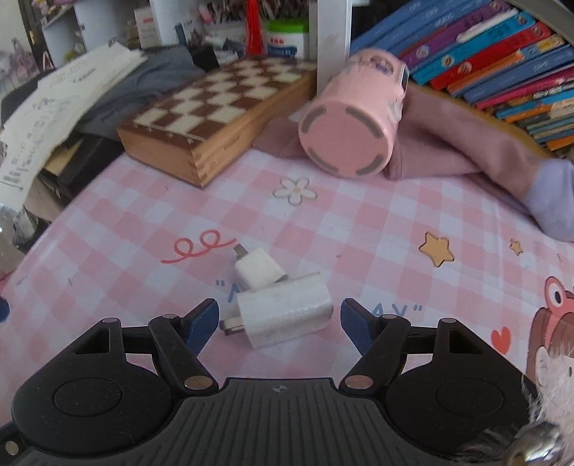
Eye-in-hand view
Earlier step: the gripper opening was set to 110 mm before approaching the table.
[request] I need to know which of pixel [101, 57] and pixel [253, 343] is farther from the camera. Reply in plain English.
[reply] I'd go with pixel [101, 57].
[request] Depth of the chess box at [214, 115] from the viewer? Reply in plain English.
[reply] 10.2 inches, roughly.
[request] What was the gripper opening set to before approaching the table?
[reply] The gripper opening was set to 110 mm.
[request] Can you tell how far the point at [259, 269] is from the camera? Reply in plain English.
[reply] That's 6.9 inches.
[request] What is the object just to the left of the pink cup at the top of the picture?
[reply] A wooden chessboard box
[request] How far off is the point at [285, 313] from whoever took this picture? Reply in plain English.
[reply] Looks like 5.6 inches.
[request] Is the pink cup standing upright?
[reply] No, it's on its side.
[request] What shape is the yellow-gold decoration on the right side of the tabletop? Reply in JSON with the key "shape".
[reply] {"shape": "star"}
